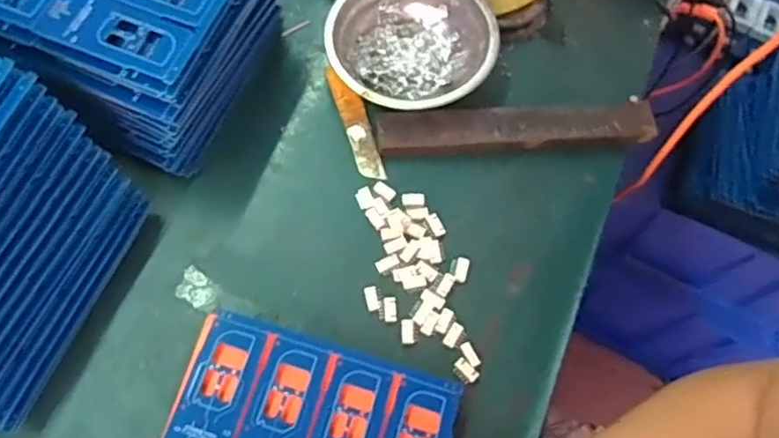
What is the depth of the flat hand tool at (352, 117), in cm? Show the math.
Edges: (332, 68), (371, 179)
Physical size parallel to the image plane ≈ 9.0 cm
Size in the image = √((371 − 332)² + (179 − 68)²) = 118 px
Focal length ≈ 650 px
Depth = focal length × physical size / size in the image = 650 × 9.0 / 118 = 49.6 cm
